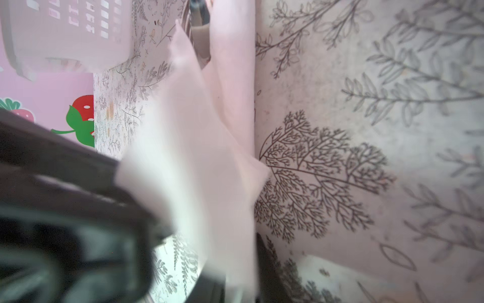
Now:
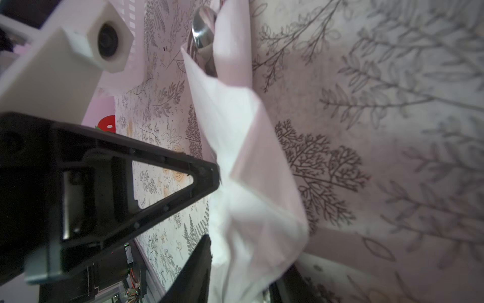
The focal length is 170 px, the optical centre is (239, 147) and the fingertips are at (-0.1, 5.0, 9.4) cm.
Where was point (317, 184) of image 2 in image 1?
[330, 184]
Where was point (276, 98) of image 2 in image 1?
[289, 86]
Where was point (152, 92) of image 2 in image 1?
[138, 71]
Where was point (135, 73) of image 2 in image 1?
[119, 48]
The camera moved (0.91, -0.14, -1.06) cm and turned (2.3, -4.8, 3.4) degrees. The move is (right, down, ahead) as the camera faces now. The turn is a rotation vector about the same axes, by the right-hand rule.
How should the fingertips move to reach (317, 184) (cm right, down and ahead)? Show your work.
Same point in image 1: (330, 184)
Lens distortion: small
Corrected for the turn = (330, 184) rotated by (-2.3, 4.8, -3.4) degrees = (353, 187)
Shift in x = 353 - 317 = 36 px
Pixels from centre = 353 - 239 = 114 px
Depth = (focal length * move right - pixels from centre * move ahead) / shift = (170 * 0.91 - 114 * (-1.06)) / 36 = (154.7 - (-120.84)) / 36 = 275.54 / 36 = 7.7 cm
Right of the camera = (x - centre x) * depth / focal length = (317 - 239) * 7.7 / 170 = 3.5 cm
Down from the camera = (y - centre y) * depth / focal length = (184 - 147) * 7.7 / 170 = 1.7 cm
Offset = (right, down, depth) - fingertips = (3.5, 1.7, 7.7) - (-0.1, 5.0, 9.4) = (3.6, -3.3, -1.7) cm
Between the fingers? no
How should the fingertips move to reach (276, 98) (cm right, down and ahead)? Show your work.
Same point in image 1: (289, 86)
Lens distortion: small
Corrected for the turn = (289, 86) rotated by (-2.3, 4.8, -3.4) degrees = (300, 89)
Shift in x = 300 - 276 = 24 px
Pixels from centre = 300 - 239 = 61 px
Depth = (focal length * move right - pixels from centre * move ahead) / shift = (170 * 0.91 - 61 * (-1.06)) / 24 = (154.7 - (-64.66)) / 24 = 219.36 / 24 = 9.1 cm
Right of the camera = (x - centre x) * depth / focal length = (276 - 239) * 9.1 / 170 = 2.0 cm
Down from the camera = (y - centre y) * depth / focal length = (98 - 147) * 9.1 / 170 = -2.6 cm
Offset = (right, down, depth) - fingertips = (2.0, -2.6, 9.1) - (-0.1, 5.0, 9.4) = (2.1, -7.6, -0.3) cm
Between the fingers? no
